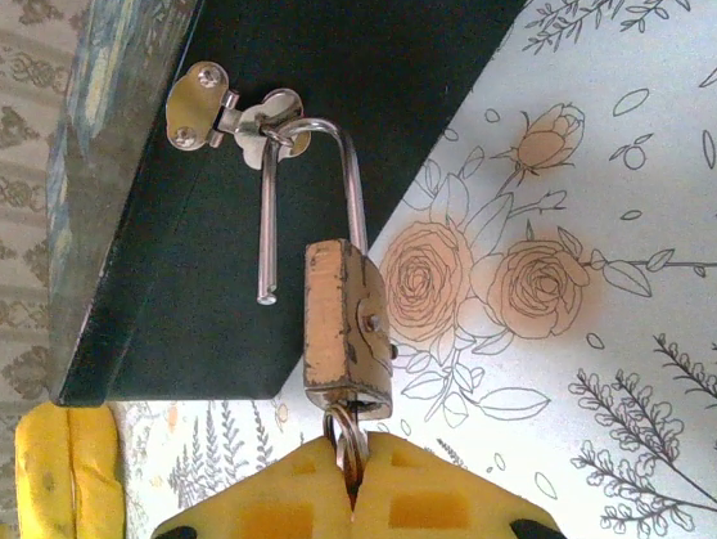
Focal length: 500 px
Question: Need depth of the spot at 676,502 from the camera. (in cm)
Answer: approx. 10.1 cm

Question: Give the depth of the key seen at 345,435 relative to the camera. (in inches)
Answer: approx. 3.3 in

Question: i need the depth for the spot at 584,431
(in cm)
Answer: approx. 11.6 cm

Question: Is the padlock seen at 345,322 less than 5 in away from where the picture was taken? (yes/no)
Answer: yes

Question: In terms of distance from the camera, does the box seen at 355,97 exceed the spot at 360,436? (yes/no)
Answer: yes

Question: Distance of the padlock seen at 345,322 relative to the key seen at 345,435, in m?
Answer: approx. 0.019 m

